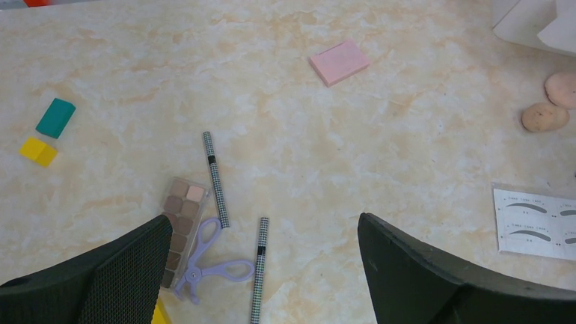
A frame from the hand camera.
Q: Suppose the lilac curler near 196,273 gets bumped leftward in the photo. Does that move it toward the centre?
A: no
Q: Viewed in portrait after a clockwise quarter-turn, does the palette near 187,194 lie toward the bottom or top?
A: top
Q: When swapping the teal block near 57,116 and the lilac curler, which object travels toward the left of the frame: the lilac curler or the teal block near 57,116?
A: the lilac curler
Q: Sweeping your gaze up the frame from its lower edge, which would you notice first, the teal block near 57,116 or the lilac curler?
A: the lilac curler
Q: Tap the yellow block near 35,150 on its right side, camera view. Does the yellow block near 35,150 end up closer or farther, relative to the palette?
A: farther
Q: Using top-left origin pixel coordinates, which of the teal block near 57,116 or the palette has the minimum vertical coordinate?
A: the teal block
